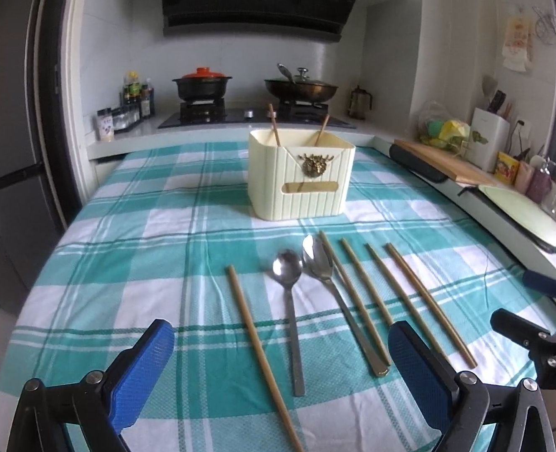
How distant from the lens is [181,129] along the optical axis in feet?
2.525

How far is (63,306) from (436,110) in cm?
131.0

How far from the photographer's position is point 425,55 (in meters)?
0.799

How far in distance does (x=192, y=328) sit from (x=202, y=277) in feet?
0.246

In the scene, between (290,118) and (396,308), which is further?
(290,118)

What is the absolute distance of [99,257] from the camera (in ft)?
1.028

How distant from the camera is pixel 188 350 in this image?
0.214 meters

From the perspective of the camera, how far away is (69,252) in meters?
0.314

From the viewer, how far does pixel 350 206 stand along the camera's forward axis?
0.488 m

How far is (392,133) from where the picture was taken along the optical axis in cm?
99.4

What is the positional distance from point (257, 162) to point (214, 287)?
8.05 inches

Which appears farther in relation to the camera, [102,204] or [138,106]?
[138,106]

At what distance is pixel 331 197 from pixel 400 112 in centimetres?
88.7

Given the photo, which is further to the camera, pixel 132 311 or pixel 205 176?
pixel 205 176

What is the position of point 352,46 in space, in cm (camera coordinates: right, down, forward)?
(41.7, -103.3, 117.0)

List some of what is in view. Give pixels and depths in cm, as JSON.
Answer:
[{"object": "cream utensil holder", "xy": [300, 177], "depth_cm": 39.0}]

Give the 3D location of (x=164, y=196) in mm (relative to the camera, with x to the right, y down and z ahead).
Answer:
(-223, -61, 474)

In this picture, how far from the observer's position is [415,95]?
901mm
